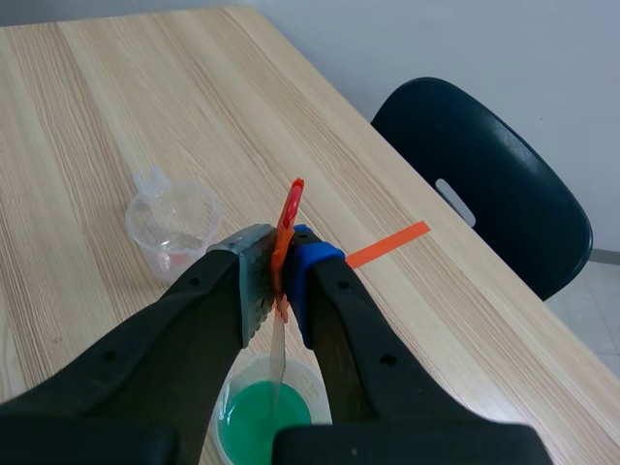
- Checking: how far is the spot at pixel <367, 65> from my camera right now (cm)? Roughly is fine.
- ~93 cm
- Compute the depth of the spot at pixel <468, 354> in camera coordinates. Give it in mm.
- ~442 mm
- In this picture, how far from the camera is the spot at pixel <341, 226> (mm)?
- ~520 mm
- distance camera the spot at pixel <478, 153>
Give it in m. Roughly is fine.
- ~0.62 m
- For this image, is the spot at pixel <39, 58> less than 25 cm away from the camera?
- No
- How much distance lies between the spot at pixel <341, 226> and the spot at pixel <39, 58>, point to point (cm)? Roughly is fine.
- ~56 cm
